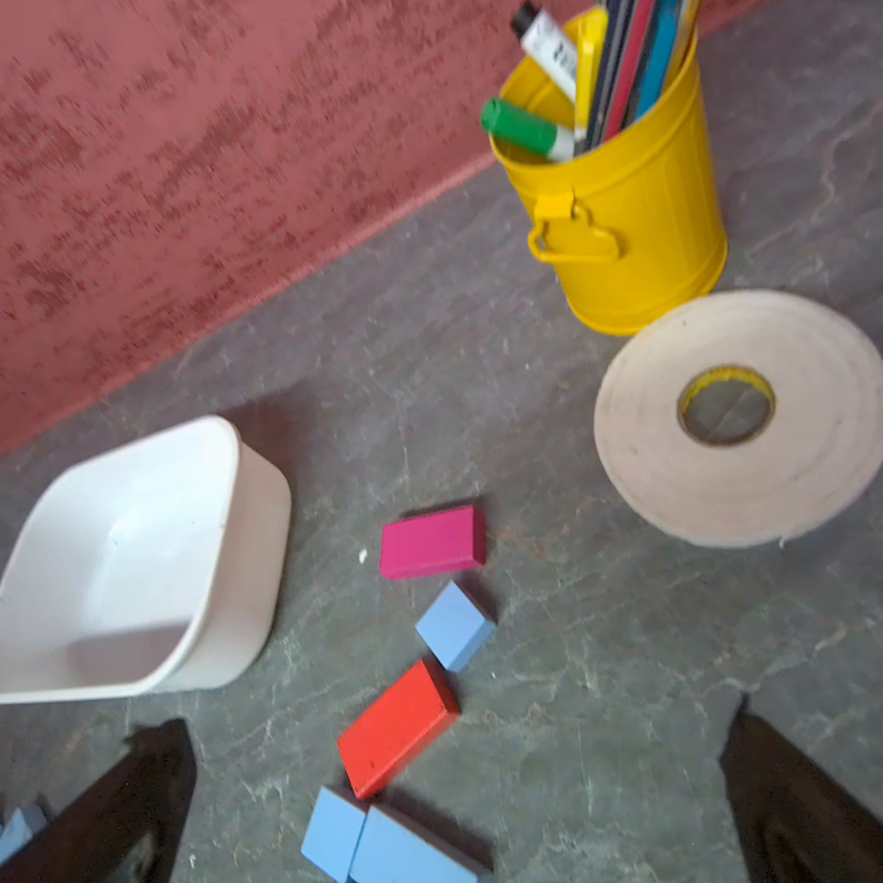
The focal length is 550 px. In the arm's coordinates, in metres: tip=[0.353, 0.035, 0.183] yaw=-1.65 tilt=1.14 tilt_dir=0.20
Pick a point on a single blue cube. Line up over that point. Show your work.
Single blue cube: pixel (456, 626)
Spot straight below the gripper: (669, 807)
Error right in the image ~ -0.084 m
Error up in the image ~ 0.073 m
Image right, in the arm's axes = (cos(yaw), sin(yaw)) = (cos(-1.65), sin(-1.65)) = (-0.079, -0.997)
Image up, in the arm's axes = (-sin(yaw), cos(yaw)) = (0.997, -0.079)
Move = error right * image right + error up * image up = -0.084 * (-0.079, -0.997) + 0.073 * (0.997, -0.079) = (0.079, 0.078) m
Goal = tip + move = (0.353, 0.035) + (0.079, 0.078) = (0.432, 0.113) m
Distance to move = sqrt(0.079**2 + 0.078**2) = 0.111 m
Lined up before moving (within 0.02 m)? 0.111 >= 0.02, so no
